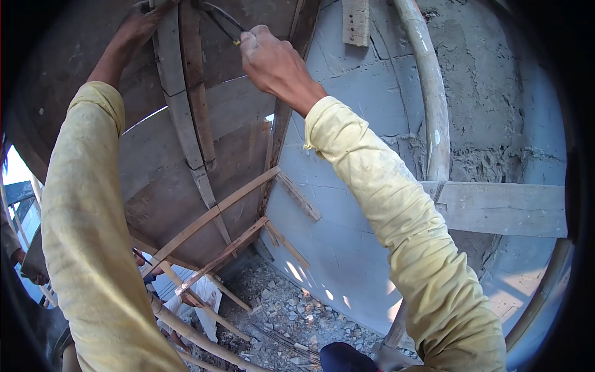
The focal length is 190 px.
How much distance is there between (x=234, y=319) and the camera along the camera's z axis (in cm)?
201.1

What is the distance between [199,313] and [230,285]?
2.229 feet

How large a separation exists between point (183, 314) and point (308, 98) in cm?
322.5

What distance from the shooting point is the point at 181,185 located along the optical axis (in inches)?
24.08

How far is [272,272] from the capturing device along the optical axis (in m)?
2.570

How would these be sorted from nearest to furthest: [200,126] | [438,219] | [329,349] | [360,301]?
[438,219]
[200,126]
[329,349]
[360,301]

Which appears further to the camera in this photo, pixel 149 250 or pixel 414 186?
pixel 149 250

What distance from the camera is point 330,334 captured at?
1482 millimetres

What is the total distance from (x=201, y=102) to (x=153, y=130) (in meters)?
0.143

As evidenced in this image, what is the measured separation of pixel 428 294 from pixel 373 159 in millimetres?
161

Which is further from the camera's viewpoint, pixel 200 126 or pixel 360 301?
pixel 360 301

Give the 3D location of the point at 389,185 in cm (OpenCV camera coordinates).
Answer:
(11.2, -1.1, 19.3)

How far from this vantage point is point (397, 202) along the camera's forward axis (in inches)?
7.46

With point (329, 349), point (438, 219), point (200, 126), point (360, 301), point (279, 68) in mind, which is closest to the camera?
point (438, 219)

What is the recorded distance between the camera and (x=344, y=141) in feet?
0.671

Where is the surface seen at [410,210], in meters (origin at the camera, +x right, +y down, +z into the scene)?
(0.136, 0.018, 0.182)

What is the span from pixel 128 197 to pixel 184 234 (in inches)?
12.62

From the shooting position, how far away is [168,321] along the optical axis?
0.550m

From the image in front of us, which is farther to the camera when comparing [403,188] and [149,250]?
[149,250]

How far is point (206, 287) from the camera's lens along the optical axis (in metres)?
2.079

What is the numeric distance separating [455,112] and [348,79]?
0.965ft

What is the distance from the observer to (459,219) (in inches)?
7.91

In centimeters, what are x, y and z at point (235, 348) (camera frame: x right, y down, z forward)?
(-61.2, 174.7, 156.7)
